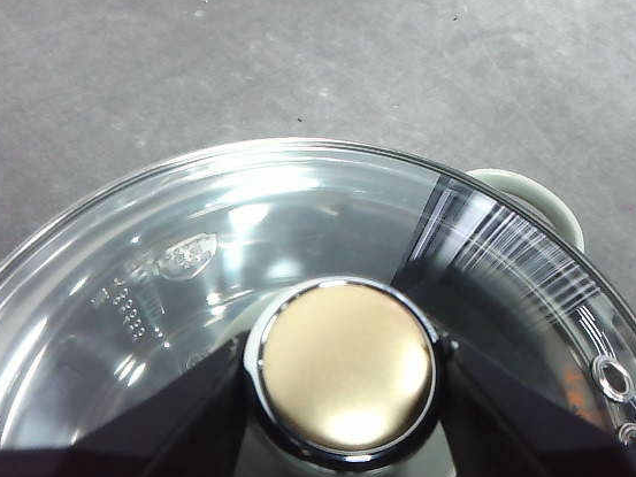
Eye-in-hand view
Question: How far away does the surface at (277, 151) sit from the point where this was shot in m? Digits only.
Answer: 0.202

Question: How far is the surface at (603, 52) from me, looking through this camera in m? Digits only.
Answer: 0.522

Question: What's the difference between how far the surface at (504, 140) is and how far the surface at (292, 272) is from the camera in m? Digits only.
Answer: 0.231

Question: Where along the depth axis is the surface at (269, 213), counting from the camera in m? Digits only.
Answer: 0.204

Question: the depth at the surface at (152, 351) in m? Digits only.
Answer: 0.199

Question: depth of the surface at (346, 90)
[m] Digits only.
Answer: 0.455

